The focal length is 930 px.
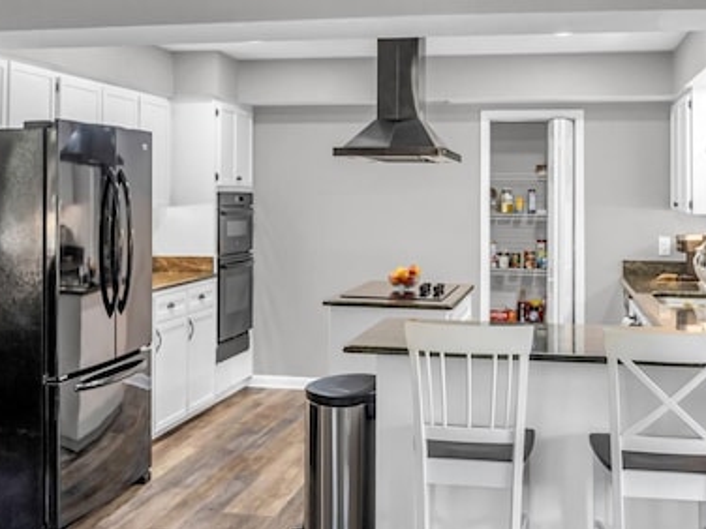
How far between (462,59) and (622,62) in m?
1.10

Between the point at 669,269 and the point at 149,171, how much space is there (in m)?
3.92

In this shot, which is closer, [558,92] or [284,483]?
[284,483]

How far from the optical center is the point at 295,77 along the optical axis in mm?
6937

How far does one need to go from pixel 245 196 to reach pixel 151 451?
258 cm

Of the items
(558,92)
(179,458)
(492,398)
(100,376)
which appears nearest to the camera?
(492,398)

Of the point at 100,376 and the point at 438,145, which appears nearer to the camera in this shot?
the point at 100,376

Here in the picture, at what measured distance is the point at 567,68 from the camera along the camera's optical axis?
21.5ft

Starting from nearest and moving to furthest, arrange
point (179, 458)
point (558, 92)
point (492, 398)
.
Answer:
point (492, 398) → point (179, 458) → point (558, 92)

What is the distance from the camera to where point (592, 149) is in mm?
6873

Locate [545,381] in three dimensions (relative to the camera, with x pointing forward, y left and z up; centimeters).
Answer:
(339, -71, -43)

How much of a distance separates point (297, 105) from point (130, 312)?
10.4ft

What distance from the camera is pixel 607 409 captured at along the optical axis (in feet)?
11.1

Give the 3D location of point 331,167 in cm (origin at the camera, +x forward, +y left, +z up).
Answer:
(724, 17, 74)

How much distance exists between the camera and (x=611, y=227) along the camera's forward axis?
22.4 feet

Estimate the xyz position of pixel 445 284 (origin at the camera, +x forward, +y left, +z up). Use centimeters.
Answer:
(684, -69, -15)

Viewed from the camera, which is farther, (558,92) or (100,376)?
(558,92)

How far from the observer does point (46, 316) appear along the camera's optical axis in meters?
3.87

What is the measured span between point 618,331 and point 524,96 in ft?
13.1

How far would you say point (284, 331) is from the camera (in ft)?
24.0

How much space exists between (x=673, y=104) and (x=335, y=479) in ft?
14.1

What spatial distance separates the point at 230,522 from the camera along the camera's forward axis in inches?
163

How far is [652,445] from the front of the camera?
2.86m
